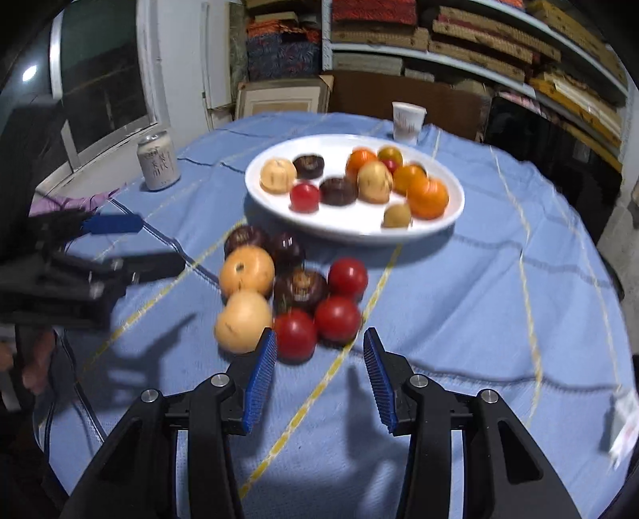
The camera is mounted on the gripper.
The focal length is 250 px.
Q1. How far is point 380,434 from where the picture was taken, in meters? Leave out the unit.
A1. 0.12

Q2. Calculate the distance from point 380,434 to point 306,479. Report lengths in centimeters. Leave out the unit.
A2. 5

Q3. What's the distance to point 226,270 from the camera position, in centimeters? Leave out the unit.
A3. 17

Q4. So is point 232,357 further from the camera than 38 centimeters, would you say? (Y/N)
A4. N

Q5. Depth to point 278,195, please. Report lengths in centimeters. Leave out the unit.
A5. 27

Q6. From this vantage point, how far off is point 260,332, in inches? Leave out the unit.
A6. 5

